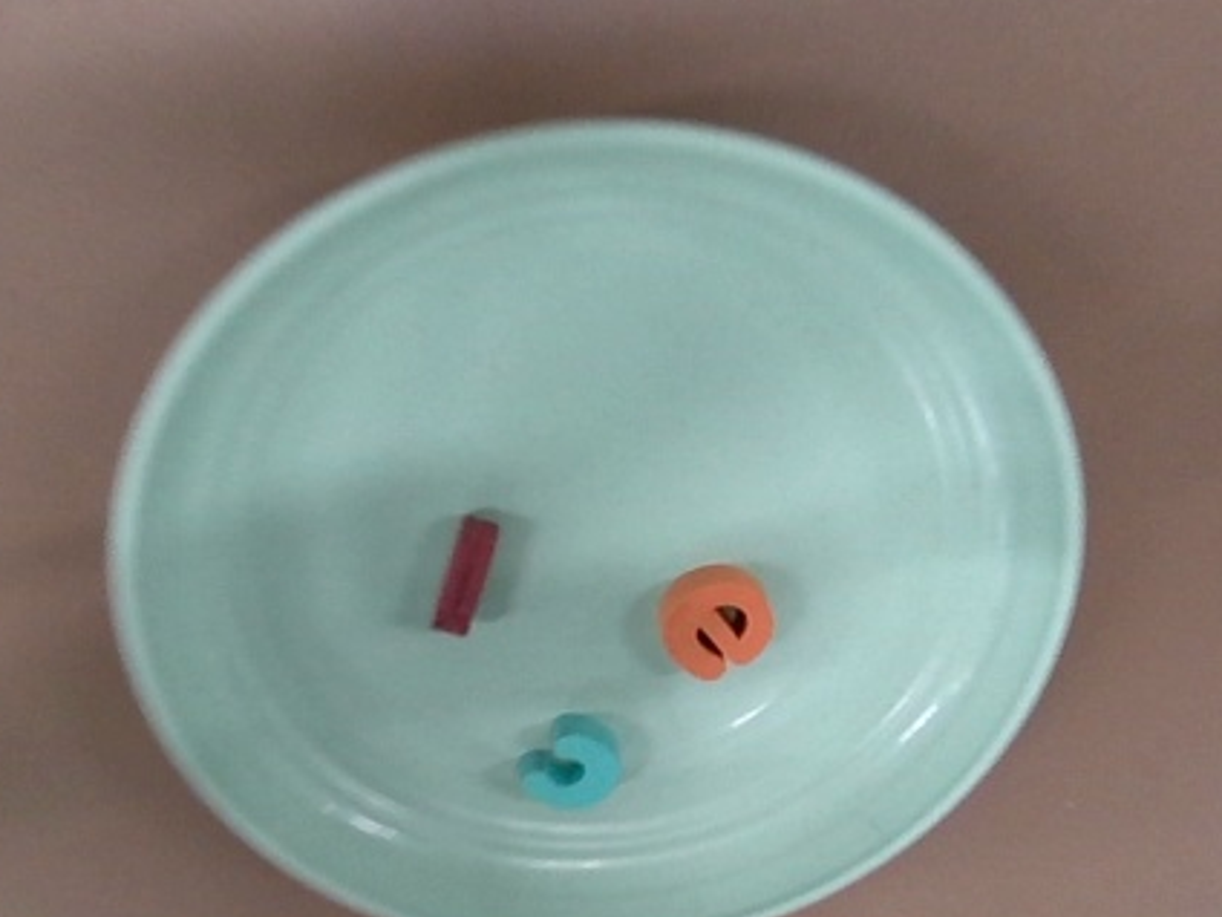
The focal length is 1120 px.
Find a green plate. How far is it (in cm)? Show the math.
Pixel: (327, 307)
Opposite edges: (110, 537), (1082, 537)
Apparent size = 1082 - 110 = 972 px
Physical size ≈ 19.4 cm
Distance = focal length × physical size / apparent size = 1120 × 19.4 / 972 = 22.4 cm
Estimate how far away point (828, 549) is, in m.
0.249
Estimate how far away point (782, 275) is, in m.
0.217
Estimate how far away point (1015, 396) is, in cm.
21.8
